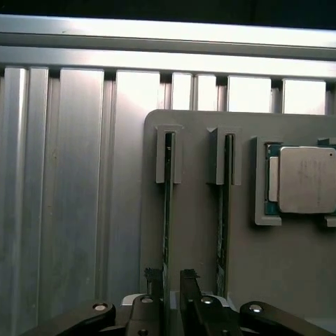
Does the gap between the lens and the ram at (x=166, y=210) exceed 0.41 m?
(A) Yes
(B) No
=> B
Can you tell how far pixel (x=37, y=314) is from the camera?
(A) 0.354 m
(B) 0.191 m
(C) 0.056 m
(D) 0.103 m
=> B
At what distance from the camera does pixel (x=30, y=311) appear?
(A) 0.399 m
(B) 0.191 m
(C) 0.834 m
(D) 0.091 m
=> B
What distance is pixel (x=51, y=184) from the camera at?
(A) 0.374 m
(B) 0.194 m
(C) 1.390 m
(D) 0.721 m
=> B
